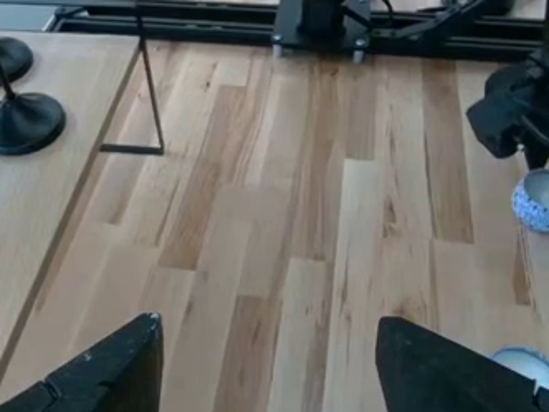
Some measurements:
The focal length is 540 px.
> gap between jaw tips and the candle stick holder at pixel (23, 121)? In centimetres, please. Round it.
Close to 38 centimetres.
